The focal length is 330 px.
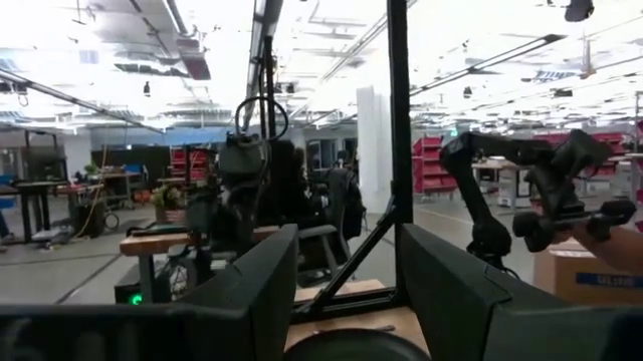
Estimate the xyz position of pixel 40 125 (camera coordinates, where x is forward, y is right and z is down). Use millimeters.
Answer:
(5186, -4567, -929)

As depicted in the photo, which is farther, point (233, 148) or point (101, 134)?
point (101, 134)

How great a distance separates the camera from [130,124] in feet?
18.141

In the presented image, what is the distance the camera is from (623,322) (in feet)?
0.119

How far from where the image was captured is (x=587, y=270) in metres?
2.276

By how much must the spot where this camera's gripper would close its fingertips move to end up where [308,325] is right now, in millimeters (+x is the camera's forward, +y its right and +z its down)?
(597, -43, 291)

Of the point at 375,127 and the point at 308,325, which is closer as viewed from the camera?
the point at 308,325

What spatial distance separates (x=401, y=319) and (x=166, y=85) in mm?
5850

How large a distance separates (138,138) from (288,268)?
636.1cm

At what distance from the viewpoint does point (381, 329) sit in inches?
26.85

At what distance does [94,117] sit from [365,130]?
455.3 cm

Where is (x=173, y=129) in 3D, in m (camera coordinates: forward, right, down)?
(5.640, -2.621, -0.933)

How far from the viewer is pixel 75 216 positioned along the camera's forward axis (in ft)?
16.898

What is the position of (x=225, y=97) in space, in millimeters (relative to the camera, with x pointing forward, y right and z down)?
(5644, -1709, -1490)

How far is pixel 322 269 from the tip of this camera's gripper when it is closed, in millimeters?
1767

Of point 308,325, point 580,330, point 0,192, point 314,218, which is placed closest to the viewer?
point 580,330

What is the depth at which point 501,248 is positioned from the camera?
0.830 m

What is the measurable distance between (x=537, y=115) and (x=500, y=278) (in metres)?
6.814

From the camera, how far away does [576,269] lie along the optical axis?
91.25 inches

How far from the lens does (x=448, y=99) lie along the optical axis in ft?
18.834

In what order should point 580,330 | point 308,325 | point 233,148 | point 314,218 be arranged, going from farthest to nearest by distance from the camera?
point 314,218 → point 308,325 → point 233,148 → point 580,330

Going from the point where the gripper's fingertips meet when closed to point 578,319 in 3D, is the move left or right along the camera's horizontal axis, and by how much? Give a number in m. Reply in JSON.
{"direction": "right", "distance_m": 0.023}

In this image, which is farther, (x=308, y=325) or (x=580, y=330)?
(x=308, y=325)

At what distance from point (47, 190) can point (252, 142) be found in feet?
20.414

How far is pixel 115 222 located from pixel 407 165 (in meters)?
5.855

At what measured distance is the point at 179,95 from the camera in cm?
551.6

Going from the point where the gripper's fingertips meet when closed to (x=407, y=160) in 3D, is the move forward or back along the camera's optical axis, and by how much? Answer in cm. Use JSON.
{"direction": "forward", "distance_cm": 62.3}
